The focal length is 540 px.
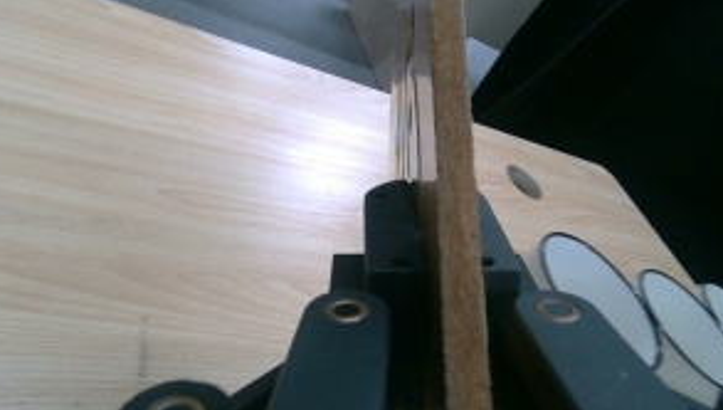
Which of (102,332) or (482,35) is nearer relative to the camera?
(102,332)

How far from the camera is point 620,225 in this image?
2.129 feet

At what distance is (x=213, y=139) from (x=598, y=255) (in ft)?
0.835

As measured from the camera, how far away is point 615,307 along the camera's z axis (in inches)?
12.57

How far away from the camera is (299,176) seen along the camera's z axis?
1.233 feet

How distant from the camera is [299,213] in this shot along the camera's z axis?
350 mm

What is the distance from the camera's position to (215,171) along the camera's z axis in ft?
1.097

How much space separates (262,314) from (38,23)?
23.5 centimetres

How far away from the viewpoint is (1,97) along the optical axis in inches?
11.16

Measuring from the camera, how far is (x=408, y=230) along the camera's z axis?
0.311 ft

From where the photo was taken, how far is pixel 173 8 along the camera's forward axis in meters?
1.525

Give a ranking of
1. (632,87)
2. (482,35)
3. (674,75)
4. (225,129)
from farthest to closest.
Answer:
(482,35) → (632,87) → (674,75) → (225,129)

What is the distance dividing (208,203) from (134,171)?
0.044 metres

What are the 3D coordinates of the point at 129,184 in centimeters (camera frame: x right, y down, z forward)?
(-12.6, -1.2, 29.2)

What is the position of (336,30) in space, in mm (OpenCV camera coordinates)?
(-94, -666, 2038)

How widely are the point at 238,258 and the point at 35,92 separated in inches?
5.75

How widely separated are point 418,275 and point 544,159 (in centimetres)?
61.6

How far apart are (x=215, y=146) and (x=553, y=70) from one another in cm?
139.5

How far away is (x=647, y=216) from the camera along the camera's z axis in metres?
1.457

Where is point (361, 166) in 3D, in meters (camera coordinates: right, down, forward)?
(0.000, -0.031, 0.426)

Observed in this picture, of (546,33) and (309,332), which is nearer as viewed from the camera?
(309,332)

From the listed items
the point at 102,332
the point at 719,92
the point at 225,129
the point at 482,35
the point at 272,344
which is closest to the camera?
the point at 102,332
